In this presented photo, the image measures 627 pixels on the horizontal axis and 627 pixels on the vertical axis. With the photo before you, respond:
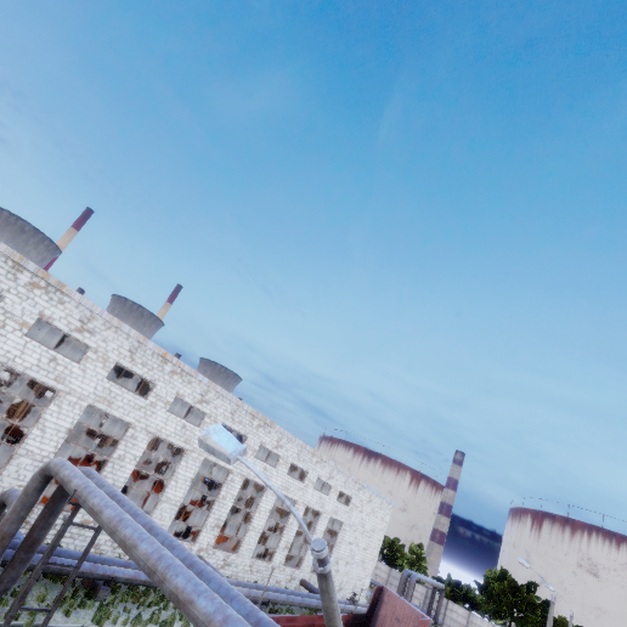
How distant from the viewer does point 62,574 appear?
15.3 metres

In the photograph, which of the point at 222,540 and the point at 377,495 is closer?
the point at 222,540

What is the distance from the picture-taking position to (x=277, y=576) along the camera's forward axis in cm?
3240

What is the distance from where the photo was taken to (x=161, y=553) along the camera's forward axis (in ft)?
26.6

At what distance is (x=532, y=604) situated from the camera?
5071 centimetres

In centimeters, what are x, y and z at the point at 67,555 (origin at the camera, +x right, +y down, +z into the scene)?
(-1079, 1063, 1634)

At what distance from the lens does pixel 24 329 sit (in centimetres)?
1740

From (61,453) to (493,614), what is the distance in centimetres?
5757

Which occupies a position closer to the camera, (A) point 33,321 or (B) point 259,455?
(A) point 33,321

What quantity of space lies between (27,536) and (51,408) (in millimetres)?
7778

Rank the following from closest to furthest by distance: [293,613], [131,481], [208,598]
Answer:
1. [208,598]
2. [293,613]
3. [131,481]

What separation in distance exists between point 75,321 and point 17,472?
747 centimetres

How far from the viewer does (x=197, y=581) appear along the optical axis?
743cm

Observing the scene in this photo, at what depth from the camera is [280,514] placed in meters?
44.6

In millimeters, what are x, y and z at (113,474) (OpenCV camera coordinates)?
(-11224, 9050, 21064)

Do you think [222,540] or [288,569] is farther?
[288,569]

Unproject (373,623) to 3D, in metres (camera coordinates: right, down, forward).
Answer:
(2.33, 12.37, 15.53)

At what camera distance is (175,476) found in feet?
79.3

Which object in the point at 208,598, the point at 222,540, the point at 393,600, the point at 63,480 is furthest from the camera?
the point at 222,540

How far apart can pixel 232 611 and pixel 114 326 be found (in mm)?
17347

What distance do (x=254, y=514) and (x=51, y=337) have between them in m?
23.8

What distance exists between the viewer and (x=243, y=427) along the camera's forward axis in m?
28.4

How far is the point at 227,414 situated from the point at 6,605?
49.8 feet
